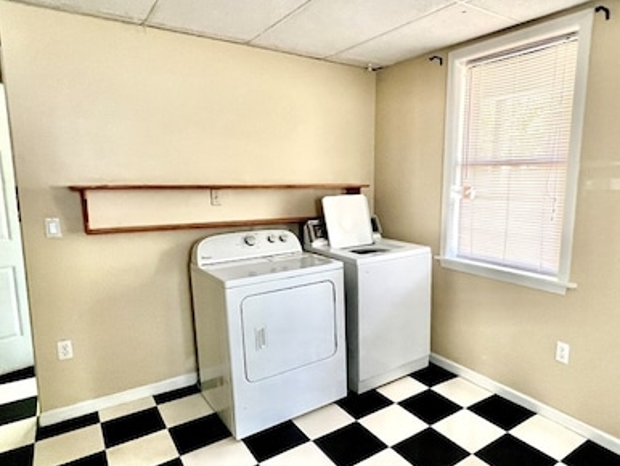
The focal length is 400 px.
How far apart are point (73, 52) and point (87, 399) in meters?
1.91

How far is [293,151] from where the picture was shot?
9.74 feet

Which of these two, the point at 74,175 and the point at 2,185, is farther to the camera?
the point at 2,185

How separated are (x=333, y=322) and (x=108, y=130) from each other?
1.65m

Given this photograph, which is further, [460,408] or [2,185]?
[2,185]

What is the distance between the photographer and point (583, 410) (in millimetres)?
1916

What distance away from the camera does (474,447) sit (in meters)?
1.94

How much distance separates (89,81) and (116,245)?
0.89 m

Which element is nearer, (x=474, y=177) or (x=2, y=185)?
(x=474, y=177)

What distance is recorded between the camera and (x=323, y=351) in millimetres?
2374

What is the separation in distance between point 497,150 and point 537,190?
0.38 m

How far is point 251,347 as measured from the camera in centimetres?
217

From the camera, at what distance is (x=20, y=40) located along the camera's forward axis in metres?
2.25

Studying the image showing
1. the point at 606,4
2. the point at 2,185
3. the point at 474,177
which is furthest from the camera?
the point at 2,185

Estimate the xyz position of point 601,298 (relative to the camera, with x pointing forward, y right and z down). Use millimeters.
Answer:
(1808, 1468, 327)

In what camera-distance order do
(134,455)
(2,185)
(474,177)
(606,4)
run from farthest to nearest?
(2,185) > (474,177) > (134,455) > (606,4)

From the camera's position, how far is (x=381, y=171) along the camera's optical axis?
324 cm

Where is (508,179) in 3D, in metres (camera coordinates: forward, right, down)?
(2.30, 1.22, -0.32)

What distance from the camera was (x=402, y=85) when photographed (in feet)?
9.76

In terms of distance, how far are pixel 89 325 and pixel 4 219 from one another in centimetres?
109

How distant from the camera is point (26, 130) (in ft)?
7.58

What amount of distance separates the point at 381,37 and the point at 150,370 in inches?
98.7

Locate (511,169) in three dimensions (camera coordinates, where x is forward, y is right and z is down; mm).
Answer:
(2273, 1222, -380)
